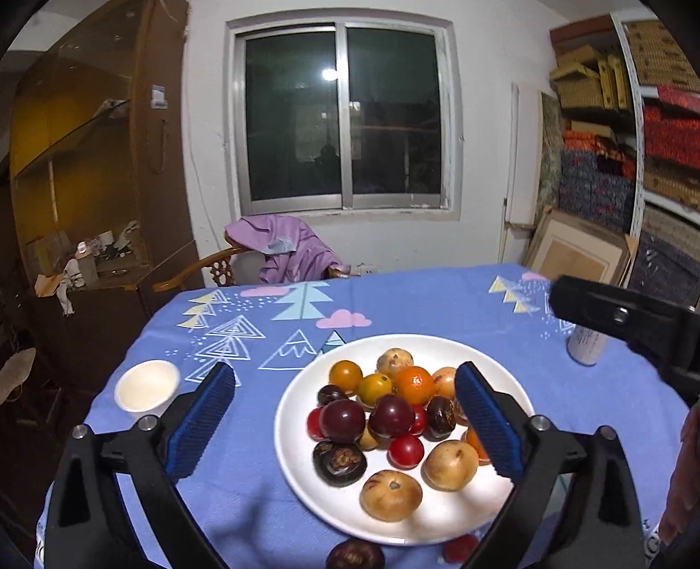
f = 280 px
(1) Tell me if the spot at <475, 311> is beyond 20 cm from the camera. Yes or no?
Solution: Yes
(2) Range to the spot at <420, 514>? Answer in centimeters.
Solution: 16.1 cm
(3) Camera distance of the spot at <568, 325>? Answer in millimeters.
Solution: 391 mm
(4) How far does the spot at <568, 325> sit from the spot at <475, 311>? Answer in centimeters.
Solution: 19.4 cm
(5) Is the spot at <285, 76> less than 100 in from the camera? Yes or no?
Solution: Yes
